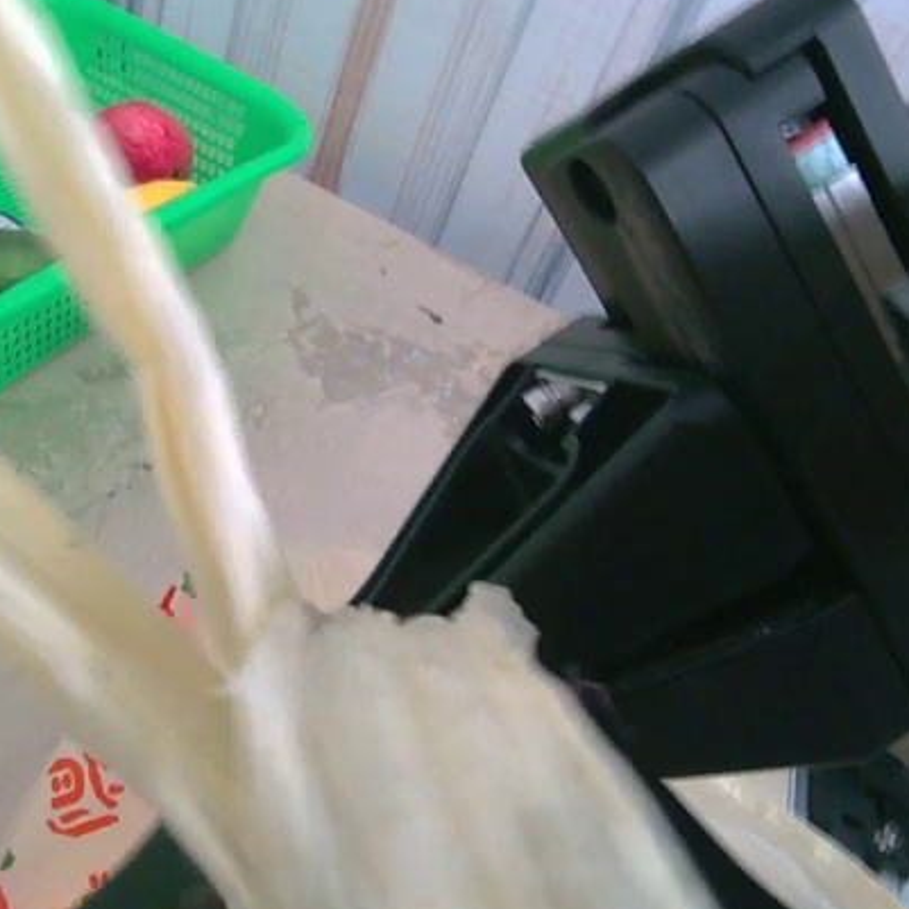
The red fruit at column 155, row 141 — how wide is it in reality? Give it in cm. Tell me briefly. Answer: Just about 4.7 cm.
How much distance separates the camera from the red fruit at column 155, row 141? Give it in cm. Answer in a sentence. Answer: I'd say 59.4 cm.
